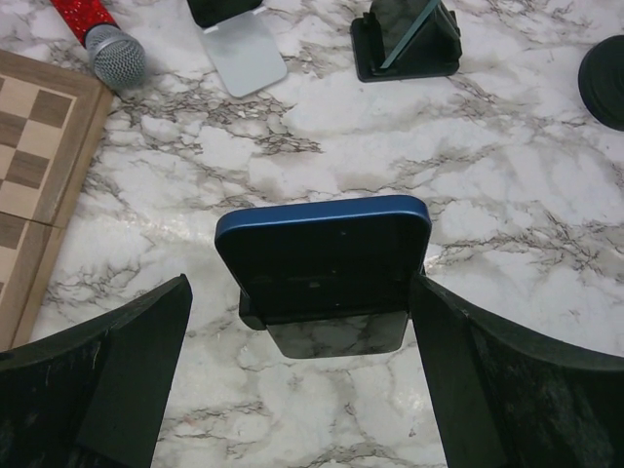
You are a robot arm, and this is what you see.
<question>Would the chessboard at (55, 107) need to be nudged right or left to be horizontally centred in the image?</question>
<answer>right</answer>
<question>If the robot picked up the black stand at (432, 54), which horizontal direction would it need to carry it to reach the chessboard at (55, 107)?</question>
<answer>left</answer>
